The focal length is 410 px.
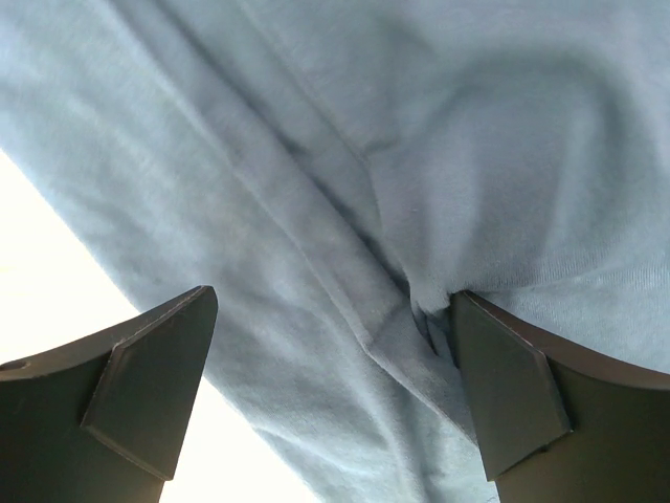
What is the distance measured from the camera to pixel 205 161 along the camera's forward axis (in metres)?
0.152

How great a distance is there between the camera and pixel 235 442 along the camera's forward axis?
202 mm

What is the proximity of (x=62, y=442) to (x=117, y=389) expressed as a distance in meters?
0.017

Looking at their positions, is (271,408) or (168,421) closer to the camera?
(168,421)

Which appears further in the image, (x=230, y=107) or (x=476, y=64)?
(x=230, y=107)

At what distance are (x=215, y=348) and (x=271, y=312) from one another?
0.030 metres

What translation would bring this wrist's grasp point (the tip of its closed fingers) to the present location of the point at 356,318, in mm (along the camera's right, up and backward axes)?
(10, -6, 3)

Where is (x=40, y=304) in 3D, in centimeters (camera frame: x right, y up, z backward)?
(-14.8, -2.7, -20.2)

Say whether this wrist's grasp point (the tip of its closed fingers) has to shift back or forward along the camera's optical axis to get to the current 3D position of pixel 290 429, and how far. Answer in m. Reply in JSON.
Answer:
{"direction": "forward", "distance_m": 0.021}

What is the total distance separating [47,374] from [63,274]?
0.481 feet

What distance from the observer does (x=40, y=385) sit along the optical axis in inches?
2.56

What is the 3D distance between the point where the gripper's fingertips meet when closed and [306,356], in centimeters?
2.9

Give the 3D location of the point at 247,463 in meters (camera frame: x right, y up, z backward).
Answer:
(-0.045, -0.107, -0.205)

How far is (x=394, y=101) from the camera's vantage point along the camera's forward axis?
5.11 inches

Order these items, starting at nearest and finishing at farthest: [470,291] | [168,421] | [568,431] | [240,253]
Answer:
[568,431] → [168,421] → [470,291] → [240,253]

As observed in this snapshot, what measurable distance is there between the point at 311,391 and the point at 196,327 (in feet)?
0.191

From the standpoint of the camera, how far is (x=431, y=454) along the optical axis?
0.538ft

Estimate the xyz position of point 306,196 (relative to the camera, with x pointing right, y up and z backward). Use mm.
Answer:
(-11, 19, -143)

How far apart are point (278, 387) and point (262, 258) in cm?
5.4

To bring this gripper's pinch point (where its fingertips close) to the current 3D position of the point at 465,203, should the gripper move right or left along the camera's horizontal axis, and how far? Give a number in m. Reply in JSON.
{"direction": "right", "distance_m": 0.043}

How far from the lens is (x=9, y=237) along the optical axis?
0.631ft

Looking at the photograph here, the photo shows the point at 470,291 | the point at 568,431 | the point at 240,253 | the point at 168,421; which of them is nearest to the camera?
the point at 568,431

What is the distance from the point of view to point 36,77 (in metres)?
0.159

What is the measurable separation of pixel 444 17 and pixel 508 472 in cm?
12.3

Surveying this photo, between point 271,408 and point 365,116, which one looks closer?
point 365,116

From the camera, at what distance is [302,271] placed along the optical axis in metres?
0.154

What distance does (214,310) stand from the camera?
152 millimetres
